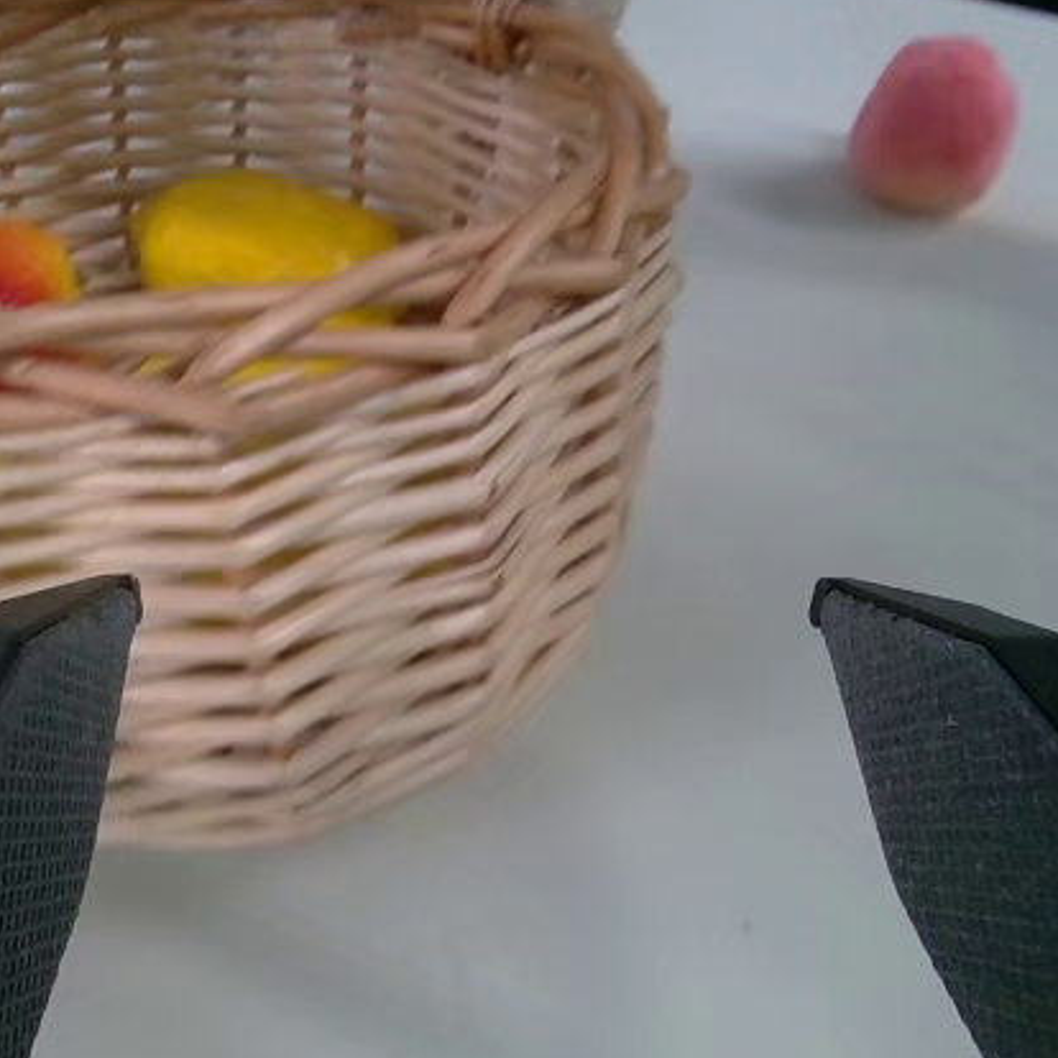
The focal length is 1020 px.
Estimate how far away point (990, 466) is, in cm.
28.0
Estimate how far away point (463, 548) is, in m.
0.164
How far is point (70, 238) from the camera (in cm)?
28.5
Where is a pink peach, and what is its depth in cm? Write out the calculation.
Pixel: (931, 121)
Edges: (872, 87), (1003, 166)
Span in the image = sqrt((1003 - 872)**2 + (166 - 87)**2) = 153 px
Real span ~ 5.8 cm
Distance from the camera = focal length * real span / span in the image = 1020 * 5.8 / 153 = 38.7 cm
